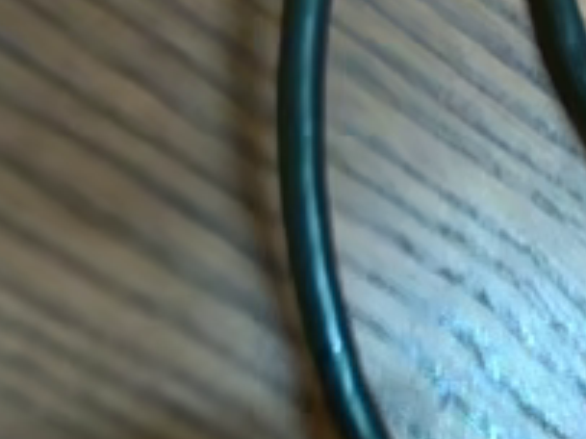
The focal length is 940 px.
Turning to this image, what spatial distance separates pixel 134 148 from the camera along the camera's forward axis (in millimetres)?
107

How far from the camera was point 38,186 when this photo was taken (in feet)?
0.348

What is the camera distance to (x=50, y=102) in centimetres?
10.7

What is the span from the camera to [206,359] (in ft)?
0.350

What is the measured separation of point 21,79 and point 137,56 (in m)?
0.012

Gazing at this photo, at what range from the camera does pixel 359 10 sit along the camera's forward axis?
110mm

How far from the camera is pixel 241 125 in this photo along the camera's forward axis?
0.108 m

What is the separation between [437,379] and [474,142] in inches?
1.11

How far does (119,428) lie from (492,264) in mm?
46

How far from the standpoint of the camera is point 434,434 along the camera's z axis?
107 mm

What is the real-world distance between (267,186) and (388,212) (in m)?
0.014

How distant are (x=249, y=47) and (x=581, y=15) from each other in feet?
0.130

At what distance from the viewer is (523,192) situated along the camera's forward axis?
0.110 m

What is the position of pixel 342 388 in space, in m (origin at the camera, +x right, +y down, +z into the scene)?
(0.006, 0.019, 0.104)

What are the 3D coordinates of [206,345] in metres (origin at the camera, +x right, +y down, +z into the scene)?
(-0.009, 0.014, 0.107)

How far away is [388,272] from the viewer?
0.354ft

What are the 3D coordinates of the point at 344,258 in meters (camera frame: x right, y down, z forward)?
(0.006, 0.005, 0.108)

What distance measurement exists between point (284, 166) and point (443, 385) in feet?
0.102
